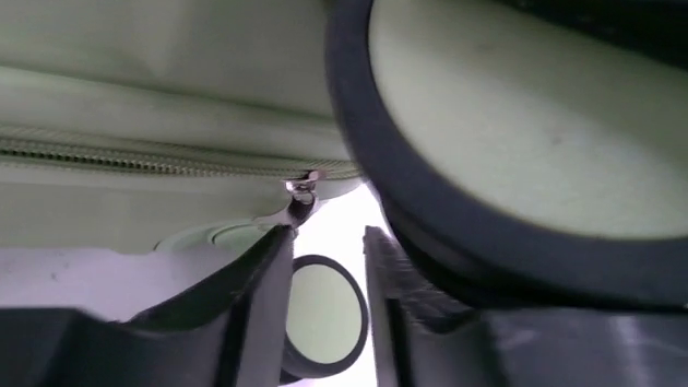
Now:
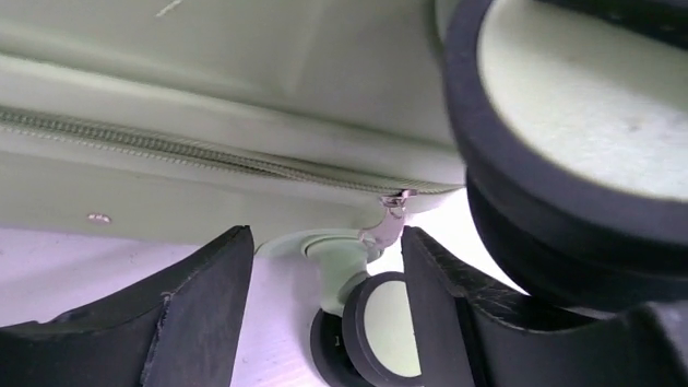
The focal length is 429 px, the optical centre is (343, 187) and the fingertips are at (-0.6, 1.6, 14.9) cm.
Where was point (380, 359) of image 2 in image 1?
[301, 350]
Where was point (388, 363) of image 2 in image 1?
[309, 353]
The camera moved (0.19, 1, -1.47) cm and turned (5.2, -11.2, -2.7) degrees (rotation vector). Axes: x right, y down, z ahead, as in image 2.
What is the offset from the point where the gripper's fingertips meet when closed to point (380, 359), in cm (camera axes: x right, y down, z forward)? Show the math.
In image 1: (301, 350)
Lens distortion: small
Corrected for the turn = (301, 350) rotated by (-5.2, 11.2, 2.7) degrees = (376, 396)
Disparity in y = 396 - 359 = 37 px
Pixels from centre = 396 - 187 = 209 px
Depth = (focal length * move down - pixels from centre * move ahead) / disparity = (429 * 1 - 209 * (-1.47)) / 37 = (429 - (-307.23)) / 37 = 736.23 / 37 = 19.9 cm
Right of the camera = (x - centre x) * depth / focal length = (380 - 343) * 19.9 / 429 = 1.7 cm
Down from the camera = (y - centre y) * depth / focal length = (359 - 187) * 19.9 / 429 = 8.0 cm
From the fingertips = (right, down, depth) - fingertips = (1.7, 8.0, 19.9) - (-0.6, 1.6, 14.9) = (2.3, 6.4, 5.0) cm
Between the fingers? no
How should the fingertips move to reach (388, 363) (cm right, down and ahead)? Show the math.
In image 1: (309, 353)
Lens distortion: small
Corrected for the turn = (309, 353) rotated by (-5.2, 11.2, 2.7) degrees = (384, 400)
Disparity in y = 400 - 363 = 37 px
Pixels from centre = 400 - 187 = 213 px
Depth = (focal length * move down - pixels from centre * move ahead) / disparity = (429 * 1 - 213 * (-1.47)) / 37 = (429 - (-313.11)) / 37 = 742.11 / 37 = 20.1 cm
Right of the camera = (x - centre x) * depth / focal length = (388 - 343) * 20.1 / 429 = 2.1 cm
Down from the camera = (y - centre y) * depth / focal length = (363 - 187) * 20.1 / 429 = 8.2 cm
From the fingertips = (right, down, depth) - fingertips = (2.1, 8.2, 20.1) - (-0.6, 1.6, 14.9) = (2.7, 6.6, 5.2) cm
Between the fingers? no
